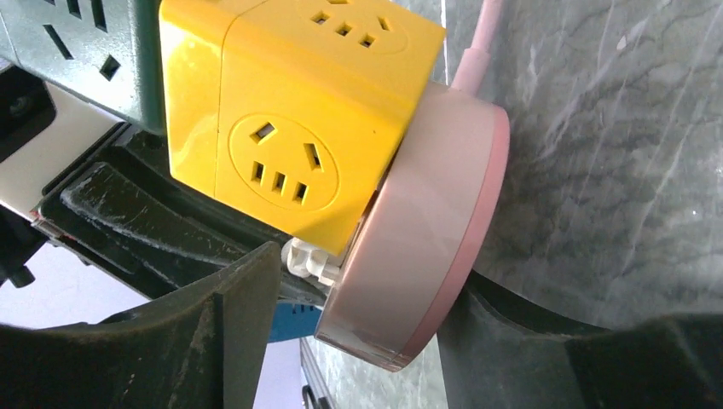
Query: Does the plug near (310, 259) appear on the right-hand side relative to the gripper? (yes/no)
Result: no
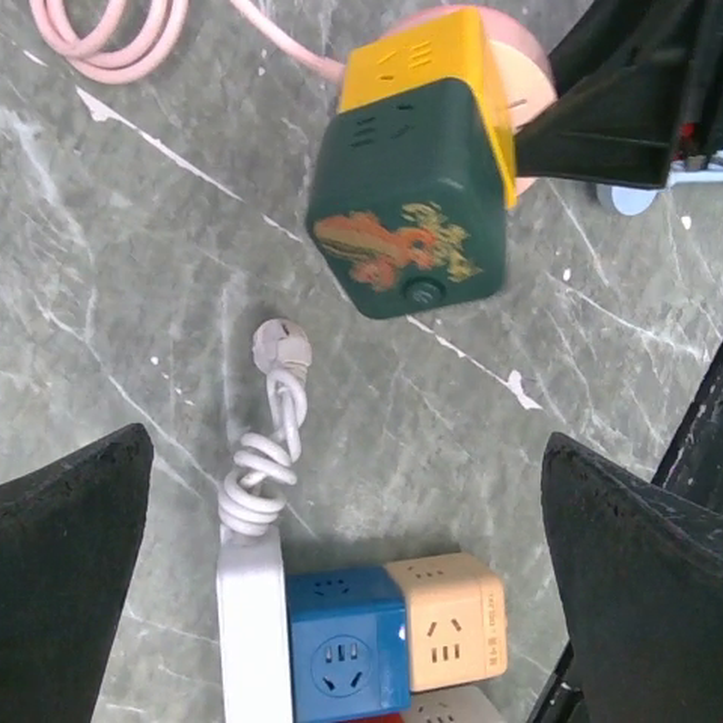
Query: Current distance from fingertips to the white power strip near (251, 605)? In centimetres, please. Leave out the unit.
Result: 17.4
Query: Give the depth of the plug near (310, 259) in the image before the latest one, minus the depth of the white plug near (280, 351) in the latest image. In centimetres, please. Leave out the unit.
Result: -18.2
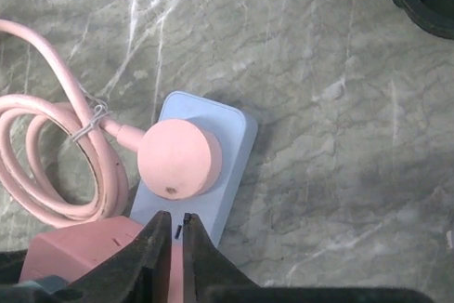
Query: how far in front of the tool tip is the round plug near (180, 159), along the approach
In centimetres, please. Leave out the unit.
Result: 3.5
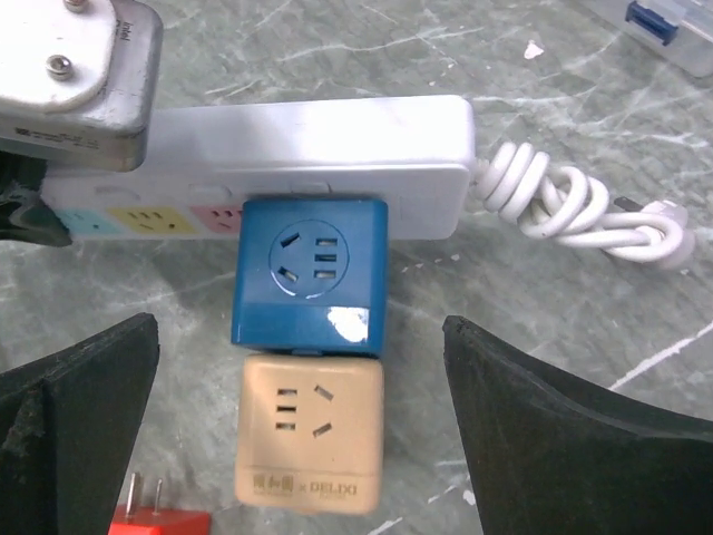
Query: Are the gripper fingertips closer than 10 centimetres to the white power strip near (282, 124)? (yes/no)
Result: yes
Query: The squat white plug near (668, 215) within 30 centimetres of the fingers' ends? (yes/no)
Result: yes
